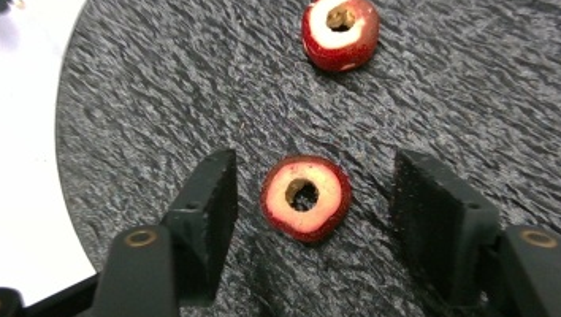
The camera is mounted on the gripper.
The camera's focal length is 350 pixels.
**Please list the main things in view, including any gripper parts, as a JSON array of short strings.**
["cored red fruit", "cored red fruit", "dark textured surface with a curved edge", "white area", "black gripper fingers"]

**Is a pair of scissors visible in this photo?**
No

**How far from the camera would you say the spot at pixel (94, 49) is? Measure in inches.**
That's 5.8 inches.

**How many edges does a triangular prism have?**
Nine edges

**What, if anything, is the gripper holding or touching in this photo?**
Nothing

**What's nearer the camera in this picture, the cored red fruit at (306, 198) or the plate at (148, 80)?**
The cored red fruit.

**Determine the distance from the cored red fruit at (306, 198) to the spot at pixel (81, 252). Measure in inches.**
Somewhere around 4.4 inches.

